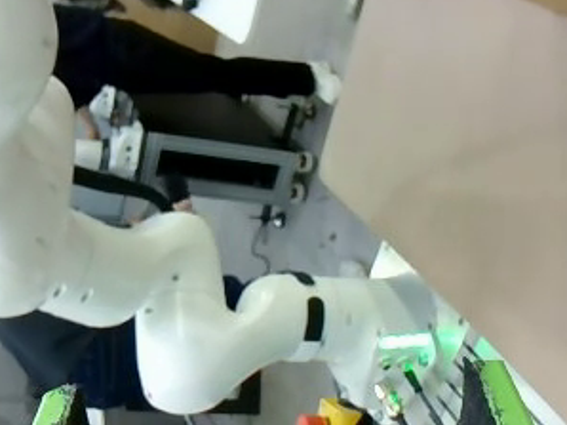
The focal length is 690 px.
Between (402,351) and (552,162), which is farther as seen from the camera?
(402,351)

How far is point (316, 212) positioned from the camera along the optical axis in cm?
290.9

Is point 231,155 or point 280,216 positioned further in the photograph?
point 280,216

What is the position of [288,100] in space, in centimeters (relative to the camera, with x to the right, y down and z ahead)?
(2.5, -53.5, 328.0)

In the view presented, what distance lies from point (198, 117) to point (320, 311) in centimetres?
221.3

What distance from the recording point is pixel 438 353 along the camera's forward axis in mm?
889

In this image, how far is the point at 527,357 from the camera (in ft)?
1.887

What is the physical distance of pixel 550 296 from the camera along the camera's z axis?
1.838 feet

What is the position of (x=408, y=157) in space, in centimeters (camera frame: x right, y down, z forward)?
(14.1, -6.2, 77.4)

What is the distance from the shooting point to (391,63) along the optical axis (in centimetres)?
82.7

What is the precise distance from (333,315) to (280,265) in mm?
2307

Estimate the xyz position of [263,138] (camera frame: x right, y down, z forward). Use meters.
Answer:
(-0.086, -0.324, 3.013)

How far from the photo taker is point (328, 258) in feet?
9.113

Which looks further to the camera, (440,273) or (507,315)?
(440,273)

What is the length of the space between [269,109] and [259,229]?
0.594m

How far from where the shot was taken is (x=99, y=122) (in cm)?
289.3

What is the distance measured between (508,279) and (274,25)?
3.133 meters

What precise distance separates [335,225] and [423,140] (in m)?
2.018

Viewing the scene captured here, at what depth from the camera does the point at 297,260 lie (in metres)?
3.033

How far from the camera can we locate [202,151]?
9.012 feet

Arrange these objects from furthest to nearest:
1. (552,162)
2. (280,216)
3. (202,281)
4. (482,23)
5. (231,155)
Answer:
(280,216) > (231,155) > (202,281) > (482,23) > (552,162)

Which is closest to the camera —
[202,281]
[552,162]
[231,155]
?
[552,162]

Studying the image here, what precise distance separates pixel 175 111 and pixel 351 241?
940 millimetres
